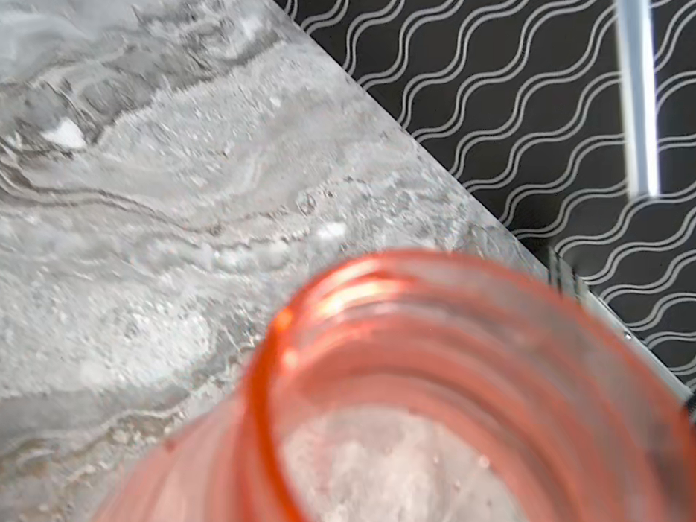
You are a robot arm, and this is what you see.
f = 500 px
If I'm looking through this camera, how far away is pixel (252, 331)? 27 centimetres from the camera.
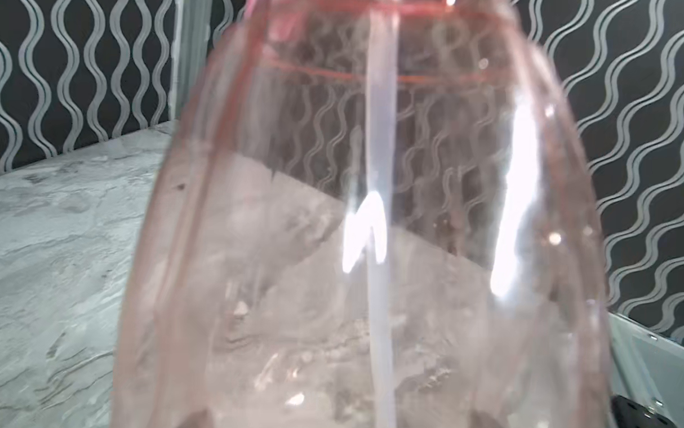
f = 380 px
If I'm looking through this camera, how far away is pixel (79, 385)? 27 centimetres from the camera.
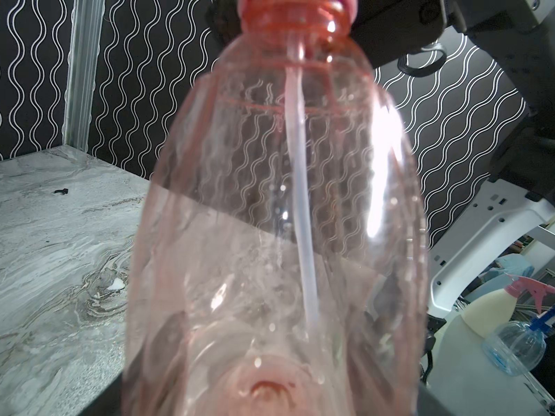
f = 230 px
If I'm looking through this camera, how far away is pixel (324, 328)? 8 centimetres from the camera.
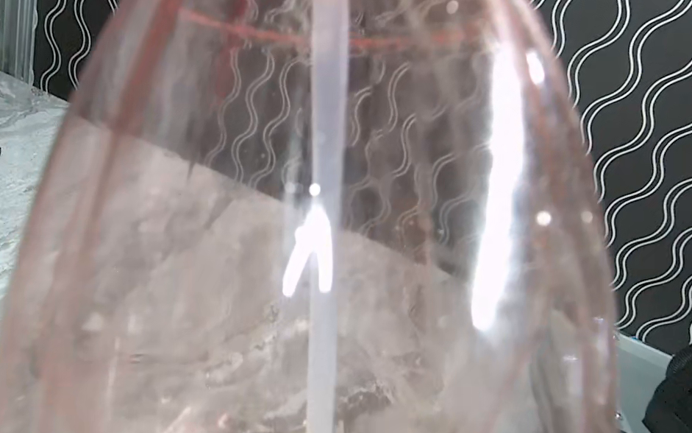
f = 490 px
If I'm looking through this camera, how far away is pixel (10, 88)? 54 centimetres from the camera.
